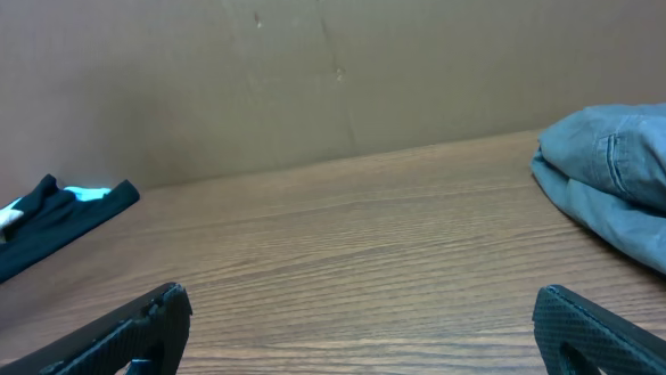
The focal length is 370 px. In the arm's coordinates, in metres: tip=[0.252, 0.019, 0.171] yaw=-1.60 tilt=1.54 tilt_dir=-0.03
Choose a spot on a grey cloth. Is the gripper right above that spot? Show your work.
Grey cloth: pixel (631, 160)
Where the gripper would land: below the image
Gap right in the image ≈ 0.217 m
Gap up in the image ≈ 0.219 m
Image right, in the arm's axes = (cos(yaw), sin(yaw)) = (cos(-1.60), sin(-1.60)) = (-0.029, -1.000)
Image up, in the arm's axes = (-sin(yaw), cos(yaw)) = (1.000, -0.029)
Move = gap right × image right + gap up × image up = 0.217 × (-0.029, -1.000) + 0.219 × (1.000, -0.029) = (0.213, -0.223) m
Target = tip + move = (0.252, 0.019) + (0.213, -0.223) = (0.465, -0.204) m
Distance to move = √(0.213² + (-0.223)²) = 0.308 m
Lined up (within 0.02 m)? 0.308 ≥ 0.02, so no
